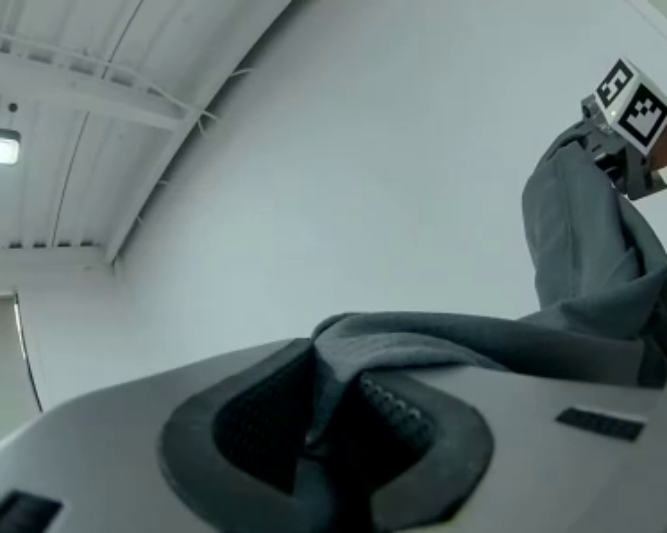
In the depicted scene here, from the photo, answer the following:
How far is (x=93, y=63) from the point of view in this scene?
0.81m

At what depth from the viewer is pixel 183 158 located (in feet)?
5.41

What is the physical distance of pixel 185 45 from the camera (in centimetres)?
102.6

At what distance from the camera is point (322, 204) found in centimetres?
124.9

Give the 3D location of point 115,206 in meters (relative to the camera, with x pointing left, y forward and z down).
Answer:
(1.908, 1.898, -0.436)

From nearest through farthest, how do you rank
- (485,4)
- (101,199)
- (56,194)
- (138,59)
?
1. (485,4)
2. (138,59)
3. (56,194)
4. (101,199)

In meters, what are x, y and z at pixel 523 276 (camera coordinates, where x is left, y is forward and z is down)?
(-0.713, 0.943, 0.066)

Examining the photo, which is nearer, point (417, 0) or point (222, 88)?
point (417, 0)

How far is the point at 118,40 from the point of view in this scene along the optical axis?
78.7cm

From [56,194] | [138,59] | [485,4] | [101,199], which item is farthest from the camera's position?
[101,199]

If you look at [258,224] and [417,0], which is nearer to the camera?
[417,0]

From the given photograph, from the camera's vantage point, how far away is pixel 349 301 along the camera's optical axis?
4.200 ft

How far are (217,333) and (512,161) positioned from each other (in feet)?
6.25

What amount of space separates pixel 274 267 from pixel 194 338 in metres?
1.04

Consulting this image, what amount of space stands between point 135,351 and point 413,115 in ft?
9.53

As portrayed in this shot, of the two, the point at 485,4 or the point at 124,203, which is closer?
the point at 485,4

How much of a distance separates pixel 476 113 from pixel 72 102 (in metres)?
1.86

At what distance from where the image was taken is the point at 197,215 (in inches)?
65.52

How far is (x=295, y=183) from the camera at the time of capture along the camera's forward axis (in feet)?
4.23

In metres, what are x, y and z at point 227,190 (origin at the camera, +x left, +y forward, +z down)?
(0.635, 1.498, -0.441)

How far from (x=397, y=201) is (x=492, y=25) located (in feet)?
2.79

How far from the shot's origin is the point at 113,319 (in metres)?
2.17

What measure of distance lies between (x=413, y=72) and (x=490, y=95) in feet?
1.09
